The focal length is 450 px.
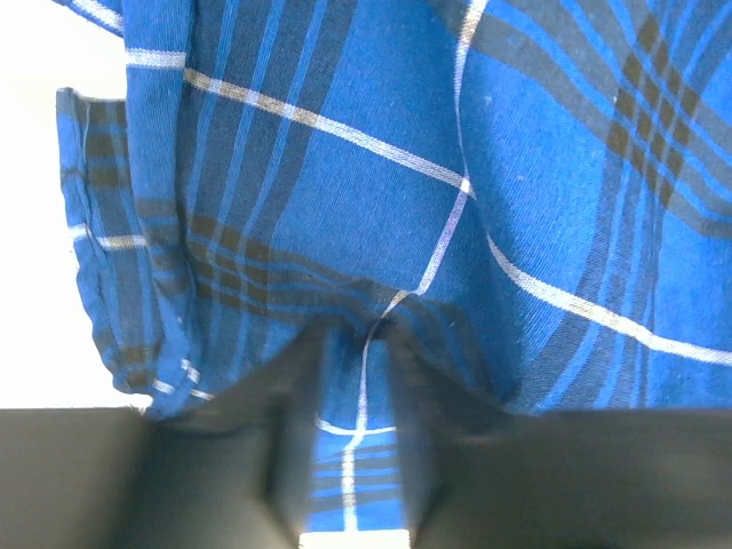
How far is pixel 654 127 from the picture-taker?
10.9 centimetres

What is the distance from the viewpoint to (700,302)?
0.402 ft

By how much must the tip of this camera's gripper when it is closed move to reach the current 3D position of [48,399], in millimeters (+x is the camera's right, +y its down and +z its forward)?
(-131, 34, 41)

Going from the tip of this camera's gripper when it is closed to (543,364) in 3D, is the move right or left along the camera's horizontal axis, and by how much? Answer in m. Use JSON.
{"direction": "right", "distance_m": 0.046}

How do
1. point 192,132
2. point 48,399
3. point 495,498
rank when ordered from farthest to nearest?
point 48,399 → point 192,132 → point 495,498

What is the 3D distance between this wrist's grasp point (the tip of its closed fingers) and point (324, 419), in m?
0.030

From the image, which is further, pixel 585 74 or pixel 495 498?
pixel 585 74

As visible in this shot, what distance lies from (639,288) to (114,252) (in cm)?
14.3

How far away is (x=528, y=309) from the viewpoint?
10.4cm

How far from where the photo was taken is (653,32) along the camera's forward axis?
0.104m

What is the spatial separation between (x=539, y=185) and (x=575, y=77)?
2.5 cm

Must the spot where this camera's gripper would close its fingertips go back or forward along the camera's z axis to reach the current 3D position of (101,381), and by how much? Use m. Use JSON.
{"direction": "forward", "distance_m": 0.035}

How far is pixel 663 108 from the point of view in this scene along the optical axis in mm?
109

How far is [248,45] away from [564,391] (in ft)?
0.376

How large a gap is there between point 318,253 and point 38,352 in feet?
0.436

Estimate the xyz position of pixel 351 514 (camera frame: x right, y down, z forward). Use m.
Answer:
(-0.002, 0.079, 0.150)

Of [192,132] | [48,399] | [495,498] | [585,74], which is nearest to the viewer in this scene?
[495,498]

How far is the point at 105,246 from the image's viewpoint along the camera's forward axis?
0.434ft

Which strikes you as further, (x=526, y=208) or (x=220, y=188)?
(x=220, y=188)

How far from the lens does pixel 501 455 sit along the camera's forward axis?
40mm

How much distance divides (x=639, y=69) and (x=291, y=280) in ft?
0.332

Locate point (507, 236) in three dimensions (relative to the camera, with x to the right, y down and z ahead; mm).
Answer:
(34, -10, 102)

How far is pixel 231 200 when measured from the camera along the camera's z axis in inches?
4.79

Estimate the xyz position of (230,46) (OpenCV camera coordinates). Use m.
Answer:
(-0.031, -0.058, 0.110)

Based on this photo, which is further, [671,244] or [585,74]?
[671,244]

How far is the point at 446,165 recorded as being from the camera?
11.2 cm

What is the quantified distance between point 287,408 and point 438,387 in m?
0.030
